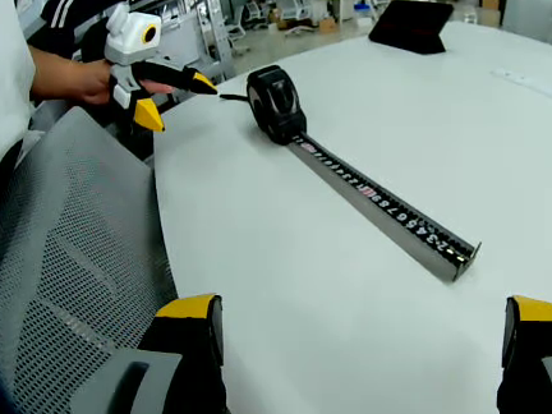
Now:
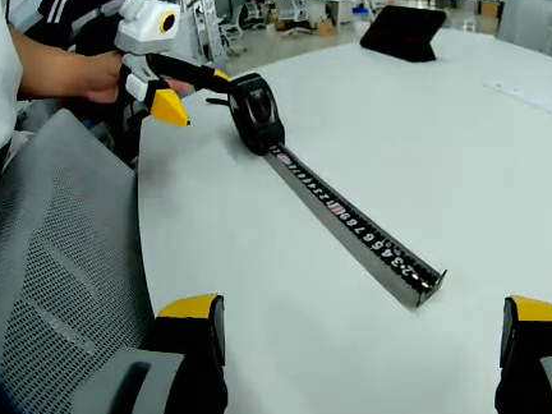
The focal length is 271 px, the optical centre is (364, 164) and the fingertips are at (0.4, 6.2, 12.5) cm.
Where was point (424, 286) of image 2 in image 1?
[460, 260]
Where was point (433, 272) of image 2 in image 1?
[468, 246]
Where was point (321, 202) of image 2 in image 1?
[351, 186]
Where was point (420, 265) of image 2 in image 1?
[454, 240]
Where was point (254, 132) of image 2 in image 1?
[277, 122]
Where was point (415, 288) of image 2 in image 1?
[452, 261]
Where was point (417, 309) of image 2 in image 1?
[453, 283]
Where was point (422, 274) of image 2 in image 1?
[457, 248]
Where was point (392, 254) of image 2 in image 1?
[427, 232]
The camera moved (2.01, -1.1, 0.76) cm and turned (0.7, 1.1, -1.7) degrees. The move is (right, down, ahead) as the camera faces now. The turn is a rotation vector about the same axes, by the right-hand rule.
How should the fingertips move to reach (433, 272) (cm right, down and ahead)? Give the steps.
Match in image 1: (468, 246)
Lens distortion: too large to triangulate
Depth ≈ 16.6 cm
Right of the camera ≈ 4.6 cm
Down from the camera ≈ 7.2 cm
From the fingertips = (right, down, depth) − fingertips = (4.6, 7.2, 16.6) − (0.4, 6.2, 12.5) = (4.2, 1.0, 4.1) cm
Between the fingers? no
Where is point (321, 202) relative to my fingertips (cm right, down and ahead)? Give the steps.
Match in image 1: (351, 186)
Lens distortion: small
Without the rotation = (351, 186) rotated by (-0.7, -1.1, 1.7) degrees = (345, 189)
Disparity in x = 345 − 321 = 24 px
Pixels from centre = 345 − 364 = -19 px
Depth = (focal length × move right − pixels from centre × move ahead) ÷ disparity = (271 × 2.01 − (-19) × 0.76) ÷ 24 = (544.71 − (-14.44)) ÷ 24 = 559.15 ÷ 24 = 23.3 cm
Right of the camera ≈ -3.8 cm
Down from the camera ≈ 3.4 cm
From the fingertips = (right, down, depth) − fingertips = (-3.8, 3.4, 23.3) − (0.4, 6.2, 12.5) = (-4.2, -2.8, 10.8) cm
Between the fingers? no
